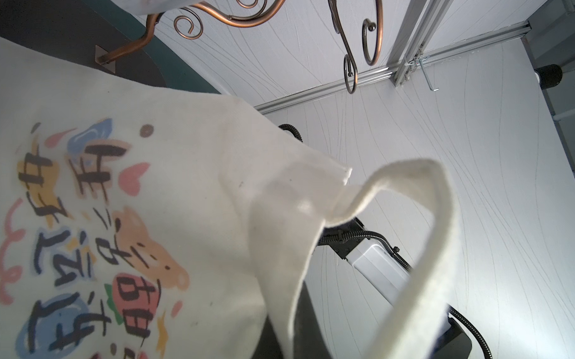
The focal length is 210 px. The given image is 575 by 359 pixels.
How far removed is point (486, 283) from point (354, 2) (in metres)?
0.773

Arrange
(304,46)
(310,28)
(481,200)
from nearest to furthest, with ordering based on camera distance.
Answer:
1. (310,28)
2. (304,46)
3. (481,200)

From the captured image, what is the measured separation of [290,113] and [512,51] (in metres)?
0.724

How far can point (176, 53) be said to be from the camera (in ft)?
1.580

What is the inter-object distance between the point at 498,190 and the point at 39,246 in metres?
0.917

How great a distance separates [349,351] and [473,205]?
55.3 cm

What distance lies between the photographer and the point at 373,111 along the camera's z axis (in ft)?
2.374

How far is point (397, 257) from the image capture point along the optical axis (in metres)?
0.345

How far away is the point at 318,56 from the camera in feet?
1.958

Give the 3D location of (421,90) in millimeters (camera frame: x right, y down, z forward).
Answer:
(447, -281, 693)

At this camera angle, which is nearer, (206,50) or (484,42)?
(206,50)

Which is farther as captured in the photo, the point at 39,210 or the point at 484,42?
the point at 484,42

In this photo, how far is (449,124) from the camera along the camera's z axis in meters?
0.662

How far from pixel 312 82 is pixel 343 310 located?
0.702 metres

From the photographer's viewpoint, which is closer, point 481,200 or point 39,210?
point 39,210

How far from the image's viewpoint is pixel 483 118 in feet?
2.104

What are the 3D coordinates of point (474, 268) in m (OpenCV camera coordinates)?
(0.537, 0.240, 0.608)

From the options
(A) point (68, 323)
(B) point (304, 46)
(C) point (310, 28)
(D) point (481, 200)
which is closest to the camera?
(A) point (68, 323)

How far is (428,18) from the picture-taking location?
1.498ft

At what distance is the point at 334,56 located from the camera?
60.5 centimetres

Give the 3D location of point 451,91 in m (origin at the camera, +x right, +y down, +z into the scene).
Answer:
(0.532, -0.269, 0.670)

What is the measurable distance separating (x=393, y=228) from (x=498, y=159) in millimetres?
357

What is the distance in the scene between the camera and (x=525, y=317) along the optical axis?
0.574 meters
